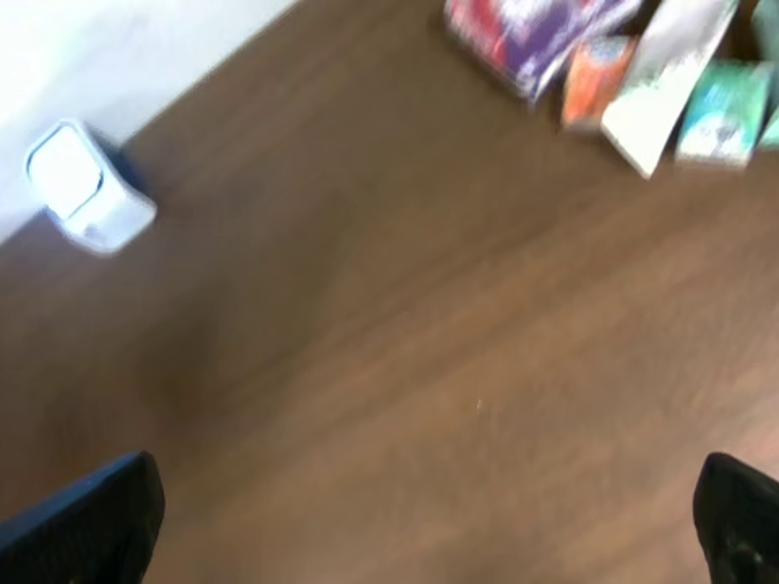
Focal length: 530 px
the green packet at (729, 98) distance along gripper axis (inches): 14.5
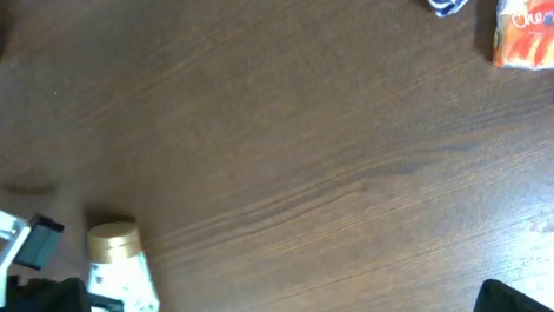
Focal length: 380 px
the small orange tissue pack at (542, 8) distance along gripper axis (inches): 9.0
